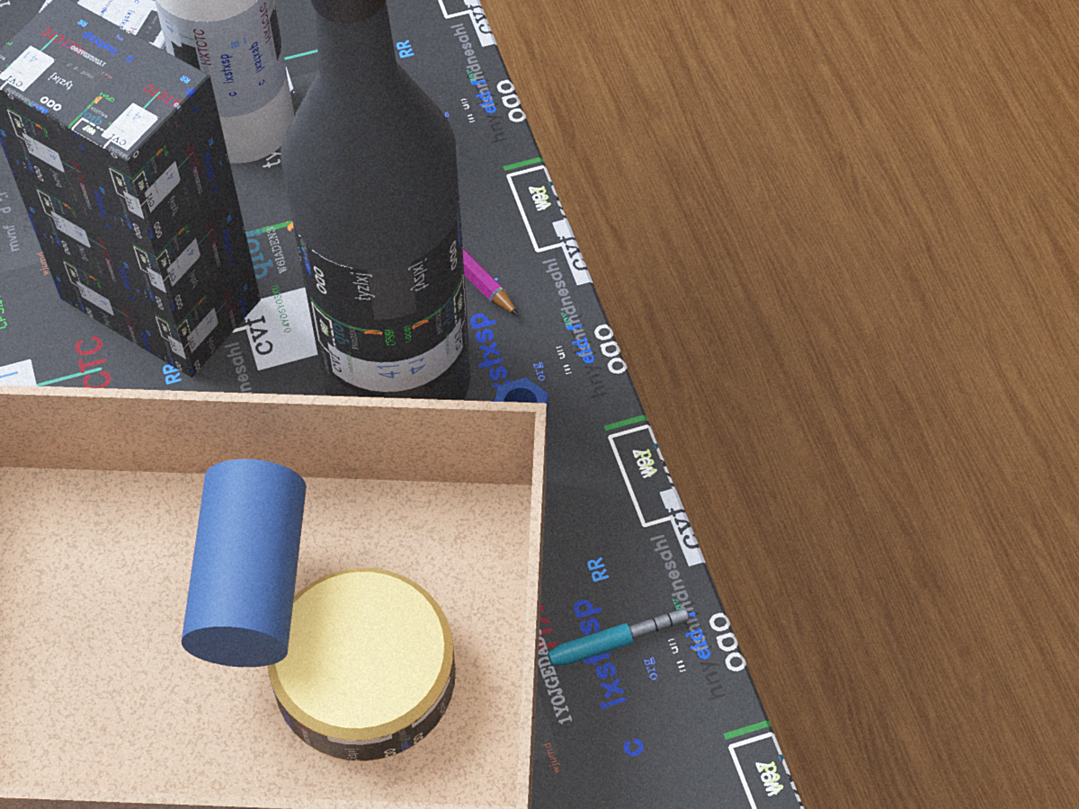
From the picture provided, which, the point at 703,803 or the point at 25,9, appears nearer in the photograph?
the point at 703,803

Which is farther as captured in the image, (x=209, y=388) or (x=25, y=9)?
(x=25, y=9)

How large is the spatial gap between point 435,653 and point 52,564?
0.203 metres

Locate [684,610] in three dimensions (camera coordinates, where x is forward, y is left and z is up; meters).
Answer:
(0.933, -0.069, -0.098)

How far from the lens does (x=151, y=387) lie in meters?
1.007

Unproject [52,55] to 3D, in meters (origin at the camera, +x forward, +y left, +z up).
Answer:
(0.884, 0.219, 0.157)

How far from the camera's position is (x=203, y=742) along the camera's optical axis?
906 mm

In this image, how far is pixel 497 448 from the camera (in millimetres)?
943

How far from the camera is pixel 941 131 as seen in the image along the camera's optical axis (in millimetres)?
2273

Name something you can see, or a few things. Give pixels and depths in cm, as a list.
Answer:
- box [127, 182]: 87.2 cm
- cylinder [245, 564]: 86.7 cm

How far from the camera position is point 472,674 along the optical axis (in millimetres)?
923

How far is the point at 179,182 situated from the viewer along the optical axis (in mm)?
902

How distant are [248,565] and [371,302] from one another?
0.426 feet

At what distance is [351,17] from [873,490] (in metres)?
1.364

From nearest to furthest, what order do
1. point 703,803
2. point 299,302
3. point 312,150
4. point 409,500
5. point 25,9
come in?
point 312,150, point 703,803, point 409,500, point 299,302, point 25,9

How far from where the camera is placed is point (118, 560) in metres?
0.954

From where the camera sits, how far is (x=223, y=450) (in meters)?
0.957

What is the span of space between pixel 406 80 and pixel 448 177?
1.93 inches
